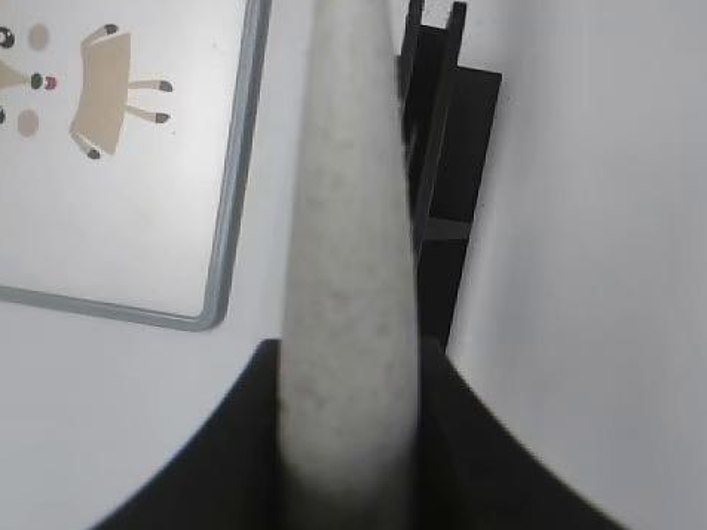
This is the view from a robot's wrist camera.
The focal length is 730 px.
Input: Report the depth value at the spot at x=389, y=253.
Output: 0.096 m.
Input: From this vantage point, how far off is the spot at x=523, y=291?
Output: 0.369 m.
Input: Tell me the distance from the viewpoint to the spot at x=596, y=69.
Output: 0.356 m.
